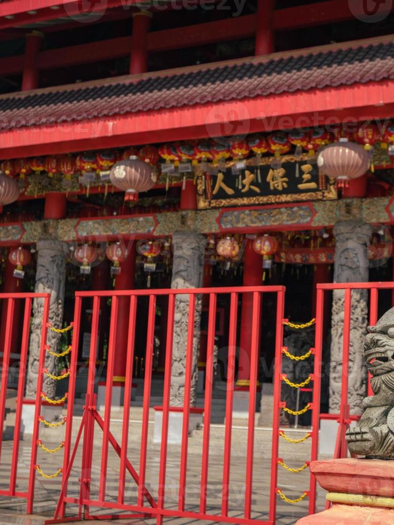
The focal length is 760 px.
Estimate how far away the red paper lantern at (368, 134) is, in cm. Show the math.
Endpoints: (375, 124), (358, 142)
Physical size ≈ 27.0 cm
Size in the image = √((375 − 358)² + (142 − 124)²) = 25 px
Distance = focal length × physical size / size in the image = 760 × 27.0 / 25 = 820.8 cm
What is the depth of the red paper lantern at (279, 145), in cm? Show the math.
Endpoints: (278, 131), (278, 156)
Physical size ≈ 28.3 cm
Size in the image = 156 − 131 = 25 px
Distance = focal length × physical size / size in the image = 760 × 28.3 / 25 = 860.3 cm
